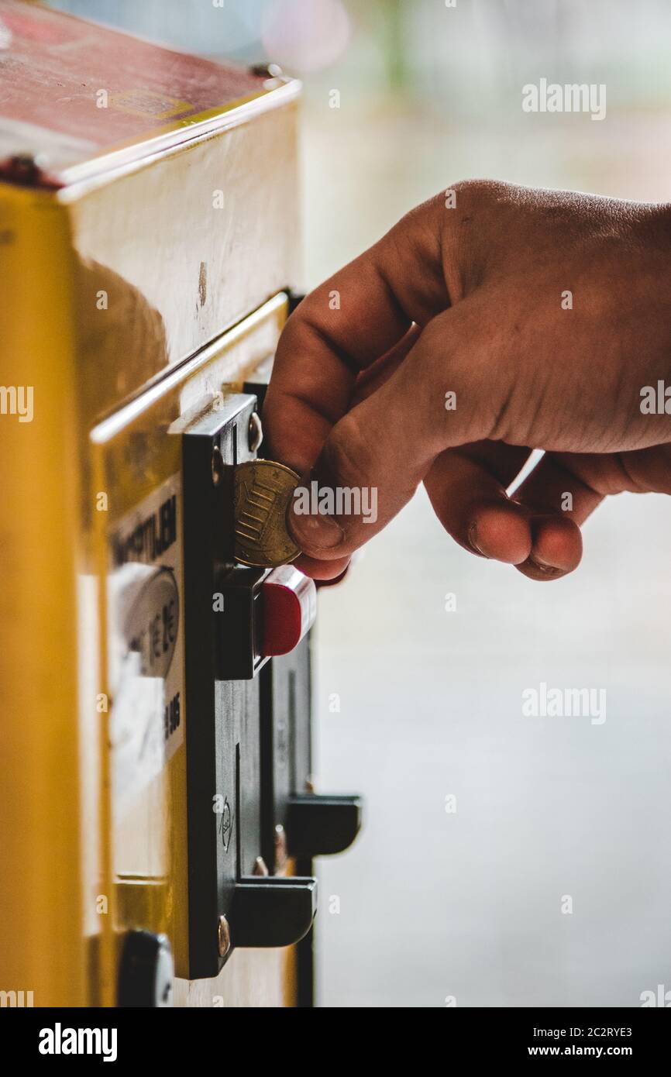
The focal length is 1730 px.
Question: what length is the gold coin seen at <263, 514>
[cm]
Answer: 2.3 cm

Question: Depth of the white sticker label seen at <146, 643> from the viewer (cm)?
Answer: 33.2 cm

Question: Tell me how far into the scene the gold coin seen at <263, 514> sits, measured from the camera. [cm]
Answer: 38.1 cm

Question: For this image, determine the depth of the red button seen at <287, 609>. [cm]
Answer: 38.1 cm

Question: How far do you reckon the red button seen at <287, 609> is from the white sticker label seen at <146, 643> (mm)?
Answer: 56 mm

